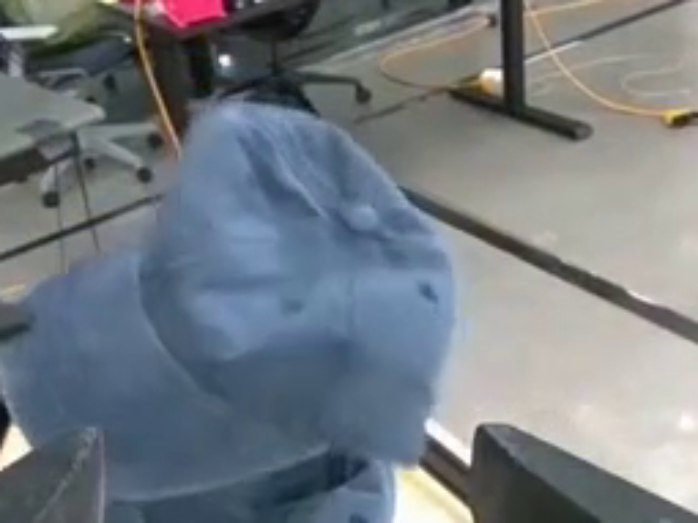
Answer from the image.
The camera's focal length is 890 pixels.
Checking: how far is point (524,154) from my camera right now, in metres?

3.39

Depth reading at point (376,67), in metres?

4.41

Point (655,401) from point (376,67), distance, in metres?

2.67

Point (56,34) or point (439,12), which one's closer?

point (56,34)

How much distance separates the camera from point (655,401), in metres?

2.12

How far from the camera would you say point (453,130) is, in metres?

3.65

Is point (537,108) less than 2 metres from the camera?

Nope

